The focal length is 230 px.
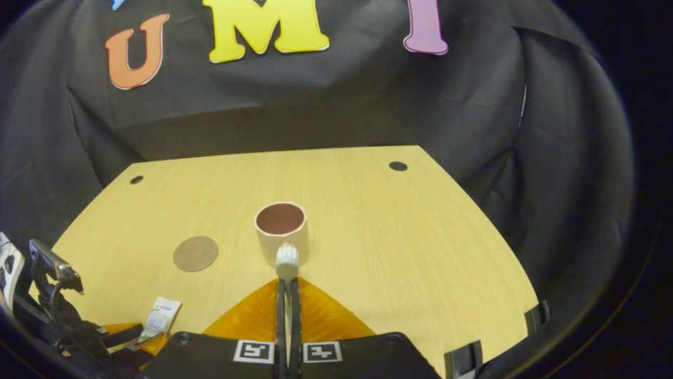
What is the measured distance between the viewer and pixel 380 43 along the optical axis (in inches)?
20.26

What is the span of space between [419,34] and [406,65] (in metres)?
0.131

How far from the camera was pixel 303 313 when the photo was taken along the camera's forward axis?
0.098 meters

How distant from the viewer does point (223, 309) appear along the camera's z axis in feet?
0.837

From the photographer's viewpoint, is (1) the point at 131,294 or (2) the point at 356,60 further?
(2) the point at 356,60

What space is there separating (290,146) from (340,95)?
9.24 inches

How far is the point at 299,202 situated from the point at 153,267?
0.335 meters

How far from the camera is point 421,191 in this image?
531 mm

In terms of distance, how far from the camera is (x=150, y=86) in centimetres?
47.4

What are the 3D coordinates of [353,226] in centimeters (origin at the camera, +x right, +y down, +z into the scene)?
(3.3, 7.9, 43.0)

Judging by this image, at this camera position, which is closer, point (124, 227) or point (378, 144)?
point (124, 227)

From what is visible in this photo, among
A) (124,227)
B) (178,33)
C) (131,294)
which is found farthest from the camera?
(178,33)

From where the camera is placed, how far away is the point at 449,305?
28.0 cm

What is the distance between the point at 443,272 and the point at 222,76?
757 mm

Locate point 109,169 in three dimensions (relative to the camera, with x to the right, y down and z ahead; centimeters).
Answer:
(-92.9, -8.9, 59.1)

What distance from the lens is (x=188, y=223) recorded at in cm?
39.4

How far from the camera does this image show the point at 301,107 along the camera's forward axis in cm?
61.5

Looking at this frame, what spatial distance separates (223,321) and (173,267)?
322 mm

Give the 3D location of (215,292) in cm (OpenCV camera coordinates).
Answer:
(-17.4, 18.1, 27.6)

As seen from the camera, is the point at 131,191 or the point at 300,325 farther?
the point at 131,191

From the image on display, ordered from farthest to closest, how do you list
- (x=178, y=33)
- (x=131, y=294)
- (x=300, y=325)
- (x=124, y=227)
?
(x=178, y=33) > (x=124, y=227) > (x=131, y=294) > (x=300, y=325)

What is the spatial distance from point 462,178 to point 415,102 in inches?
14.16

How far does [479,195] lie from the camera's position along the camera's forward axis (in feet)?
2.615
